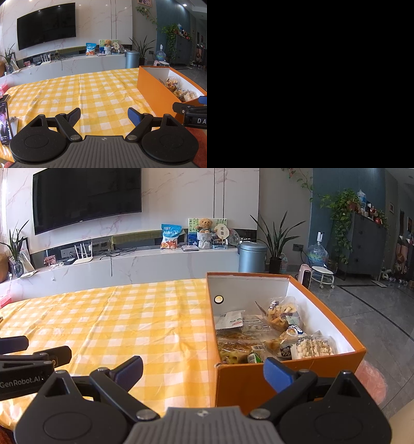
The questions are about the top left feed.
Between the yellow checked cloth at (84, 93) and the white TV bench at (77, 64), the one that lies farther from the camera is the white TV bench.
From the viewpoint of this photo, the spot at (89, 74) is 63.8 centimeters away.
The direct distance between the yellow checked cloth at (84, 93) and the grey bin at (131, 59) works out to 139.0 centimeters.
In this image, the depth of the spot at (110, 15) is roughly 151.4 centimeters.
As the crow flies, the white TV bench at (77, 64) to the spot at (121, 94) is 133.2 centimeters.
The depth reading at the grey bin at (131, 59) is 160.1 centimeters.
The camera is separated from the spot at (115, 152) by 4.7 centimeters.
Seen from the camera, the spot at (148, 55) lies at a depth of 216.4 centimeters.
